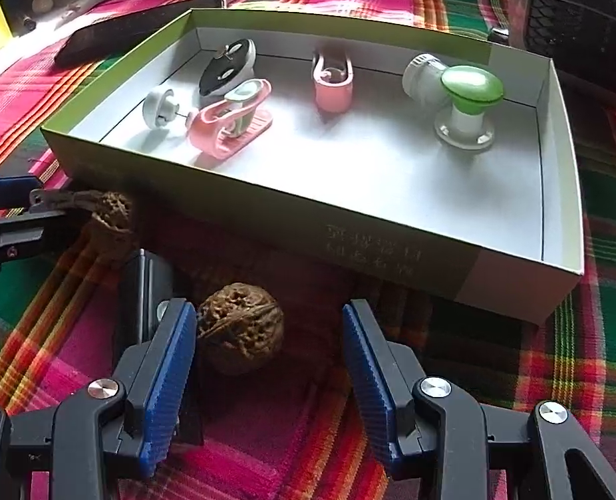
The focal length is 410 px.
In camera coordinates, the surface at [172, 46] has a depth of 0.238 m.
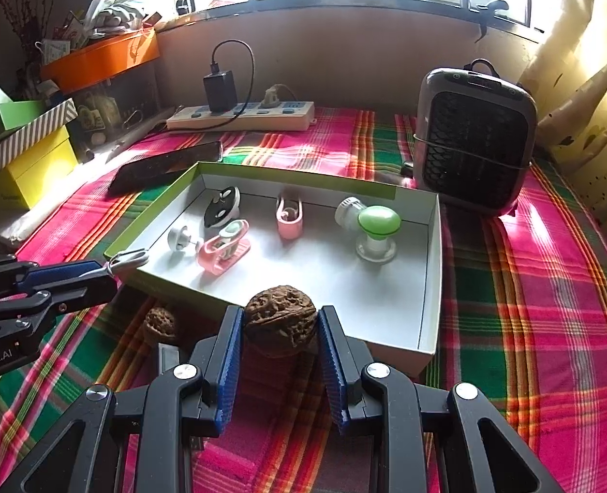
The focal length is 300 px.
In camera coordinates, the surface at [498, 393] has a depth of 0.144 m.
